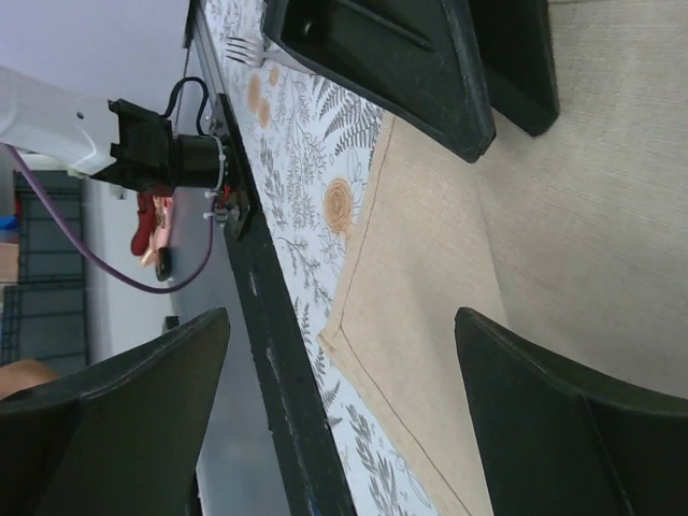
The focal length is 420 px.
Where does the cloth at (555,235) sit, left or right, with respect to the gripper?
right
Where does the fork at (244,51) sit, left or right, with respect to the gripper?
left
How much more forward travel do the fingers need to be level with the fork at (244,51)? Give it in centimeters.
36.5 centimeters
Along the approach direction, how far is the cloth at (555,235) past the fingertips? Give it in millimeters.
33 millimeters
